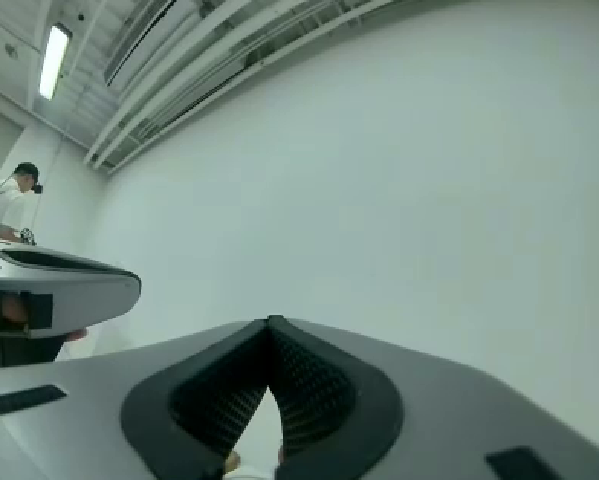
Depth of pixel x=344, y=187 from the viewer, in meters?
Pixel x=344, y=187 sits about 0.742 m away.
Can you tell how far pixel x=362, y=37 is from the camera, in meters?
1.001 m or so.
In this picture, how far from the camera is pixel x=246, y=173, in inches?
Its depth is about 40.1 in.
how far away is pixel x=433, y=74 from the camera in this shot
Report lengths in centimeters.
About 71.2 cm from the camera.
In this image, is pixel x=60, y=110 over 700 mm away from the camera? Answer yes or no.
yes
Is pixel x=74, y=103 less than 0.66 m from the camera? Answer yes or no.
no
